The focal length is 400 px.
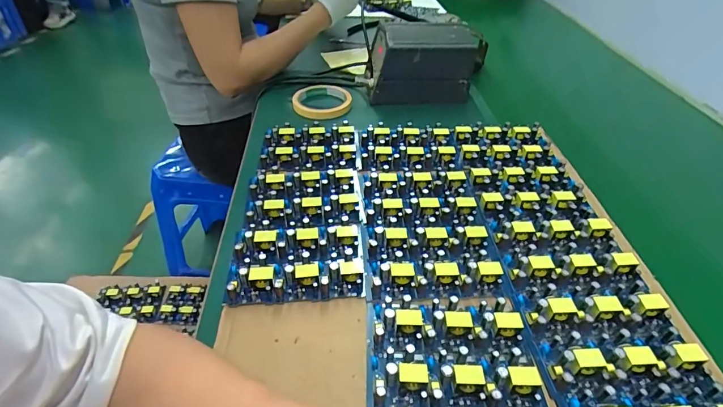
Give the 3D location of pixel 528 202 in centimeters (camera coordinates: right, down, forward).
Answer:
(18.9, -0.2, 45.7)

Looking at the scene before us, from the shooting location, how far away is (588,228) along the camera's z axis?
0.424m

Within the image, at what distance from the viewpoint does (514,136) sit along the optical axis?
1.838ft

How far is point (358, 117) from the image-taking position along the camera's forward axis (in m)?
0.651

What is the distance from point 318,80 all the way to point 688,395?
0.615 meters

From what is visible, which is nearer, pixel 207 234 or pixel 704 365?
pixel 704 365

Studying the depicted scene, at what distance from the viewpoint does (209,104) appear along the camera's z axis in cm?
82.5

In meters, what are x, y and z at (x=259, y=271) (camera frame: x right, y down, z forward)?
(-0.096, 0.064, 0.379)

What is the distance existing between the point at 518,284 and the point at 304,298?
8.02 inches

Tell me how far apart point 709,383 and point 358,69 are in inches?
24.47

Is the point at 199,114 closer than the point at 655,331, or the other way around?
the point at 655,331

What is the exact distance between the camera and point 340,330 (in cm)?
35.6

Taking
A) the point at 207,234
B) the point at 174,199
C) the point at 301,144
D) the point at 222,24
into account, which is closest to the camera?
the point at 301,144

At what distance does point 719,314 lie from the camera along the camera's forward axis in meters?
0.705

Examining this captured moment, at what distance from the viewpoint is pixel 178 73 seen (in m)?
0.783

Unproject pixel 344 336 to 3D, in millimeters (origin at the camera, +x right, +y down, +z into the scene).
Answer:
(-15, 115, 351)

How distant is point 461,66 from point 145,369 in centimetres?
56.5

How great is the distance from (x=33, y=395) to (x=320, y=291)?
0.693 feet

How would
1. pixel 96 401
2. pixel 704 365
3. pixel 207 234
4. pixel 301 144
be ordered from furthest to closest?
pixel 207 234, pixel 301 144, pixel 704 365, pixel 96 401

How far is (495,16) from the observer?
125.3 cm

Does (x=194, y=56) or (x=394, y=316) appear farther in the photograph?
(x=194, y=56)

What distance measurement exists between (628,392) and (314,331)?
0.826 ft

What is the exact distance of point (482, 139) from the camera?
55.9 cm
